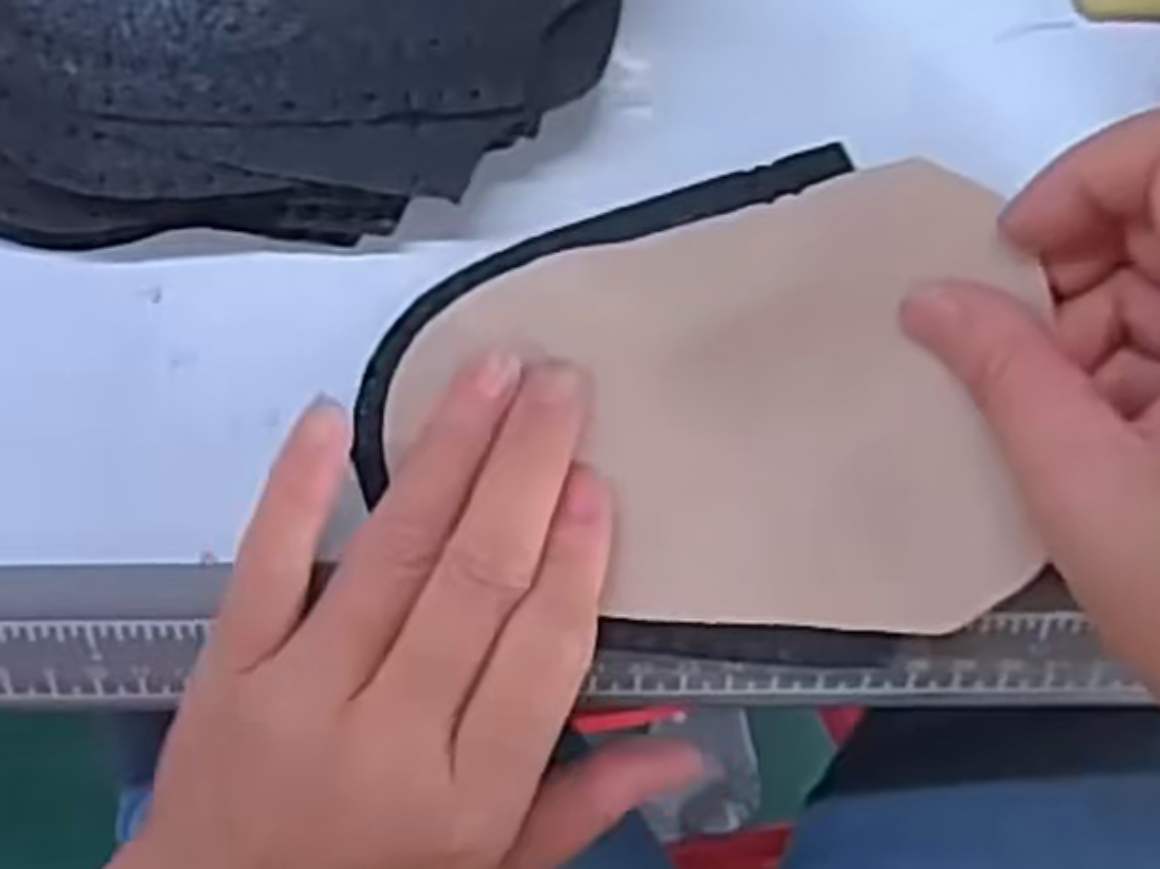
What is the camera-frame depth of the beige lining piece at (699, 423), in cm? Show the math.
Edges: (377, 452), (1000, 452)
Actual span across the view ≈ 12.5 cm
Apparent span = 1000 − 377 = 623 px
Focal length ≈ 1420 px
Depth = focal length × actual span ÷ apparent span = 1420 × 12.5 ÷ 623 = 28.5 cm
